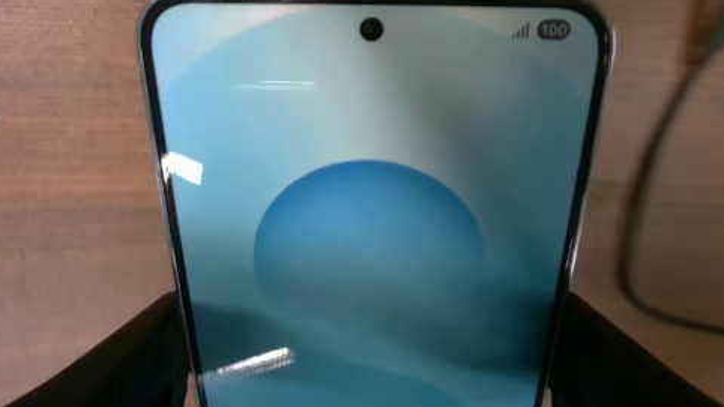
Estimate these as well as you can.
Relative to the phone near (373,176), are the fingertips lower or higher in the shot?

The fingertips are lower in the shot.

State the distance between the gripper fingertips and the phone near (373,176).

3.4 centimeters away.

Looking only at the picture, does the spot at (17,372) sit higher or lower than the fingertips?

In the picture, the spot at (17,372) appears lower than the fingertips.

